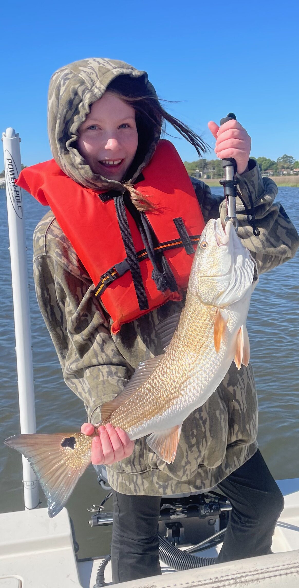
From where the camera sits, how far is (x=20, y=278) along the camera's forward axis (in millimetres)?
3592

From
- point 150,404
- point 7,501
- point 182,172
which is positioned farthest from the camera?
point 7,501

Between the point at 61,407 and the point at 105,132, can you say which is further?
the point at 61,407

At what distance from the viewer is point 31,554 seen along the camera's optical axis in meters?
3.29

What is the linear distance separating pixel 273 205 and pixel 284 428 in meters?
5.58

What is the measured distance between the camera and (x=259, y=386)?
850 cm

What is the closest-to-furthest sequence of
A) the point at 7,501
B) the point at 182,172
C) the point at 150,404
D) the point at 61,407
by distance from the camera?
the point at 150,404 < the point at 182,172 < the point at 7,501 < the point at 61,407

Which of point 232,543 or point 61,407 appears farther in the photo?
point 61,407

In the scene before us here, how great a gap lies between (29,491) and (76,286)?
6.41 ft

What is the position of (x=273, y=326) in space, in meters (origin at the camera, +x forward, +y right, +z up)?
(10.74, 2.87, -0.74)

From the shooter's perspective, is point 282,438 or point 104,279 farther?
point 282,438

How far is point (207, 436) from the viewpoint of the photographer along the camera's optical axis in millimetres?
2578

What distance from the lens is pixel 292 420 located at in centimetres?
748

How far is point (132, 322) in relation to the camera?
2.70 metres

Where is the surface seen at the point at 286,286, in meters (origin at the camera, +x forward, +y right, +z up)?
(13.70, 4.04, 0.21)

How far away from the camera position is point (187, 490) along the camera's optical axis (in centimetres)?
262

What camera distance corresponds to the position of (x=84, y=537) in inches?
208

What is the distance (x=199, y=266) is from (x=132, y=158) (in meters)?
0.88

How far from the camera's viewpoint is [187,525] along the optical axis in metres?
3.55

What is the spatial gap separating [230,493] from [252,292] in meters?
1.37

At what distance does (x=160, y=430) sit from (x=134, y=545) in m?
0.75

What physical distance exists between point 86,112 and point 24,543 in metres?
2.90

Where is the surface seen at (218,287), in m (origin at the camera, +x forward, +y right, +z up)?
(2.29, 0.34, 0.03)
